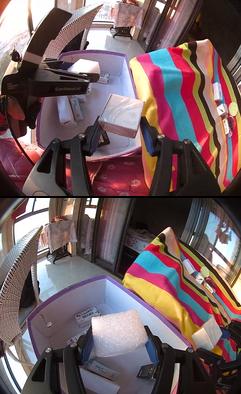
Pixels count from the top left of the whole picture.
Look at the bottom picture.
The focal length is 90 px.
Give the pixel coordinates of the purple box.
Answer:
[67, 291]

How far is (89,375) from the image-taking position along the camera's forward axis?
132 millimetres

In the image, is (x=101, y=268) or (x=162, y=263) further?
(x=101, y=268)

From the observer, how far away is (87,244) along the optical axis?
1309 millimetres

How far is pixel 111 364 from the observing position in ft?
0.66

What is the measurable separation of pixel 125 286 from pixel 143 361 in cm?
21.1

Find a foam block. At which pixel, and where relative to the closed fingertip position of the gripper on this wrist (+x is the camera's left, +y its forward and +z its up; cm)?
(118, 332), offset (0.0, -3.6, 0.3)

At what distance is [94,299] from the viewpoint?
28.3cm

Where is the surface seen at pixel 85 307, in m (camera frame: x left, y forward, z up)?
(0.103, 0.268, -0.016)

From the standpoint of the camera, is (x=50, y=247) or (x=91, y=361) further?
(x=50, y=247)

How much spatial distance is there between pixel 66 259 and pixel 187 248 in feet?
5.75

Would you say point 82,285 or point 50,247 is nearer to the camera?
point 82,285

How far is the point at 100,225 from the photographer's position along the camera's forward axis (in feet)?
3.04

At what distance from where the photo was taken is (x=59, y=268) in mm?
1180

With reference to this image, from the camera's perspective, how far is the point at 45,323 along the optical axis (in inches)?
6.88

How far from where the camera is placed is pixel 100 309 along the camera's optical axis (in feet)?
1.00

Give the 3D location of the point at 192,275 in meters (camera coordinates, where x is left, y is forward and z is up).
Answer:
(-0.404, 0.381, 0.146)

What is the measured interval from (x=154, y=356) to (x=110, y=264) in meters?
1.33

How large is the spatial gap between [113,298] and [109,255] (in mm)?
1165
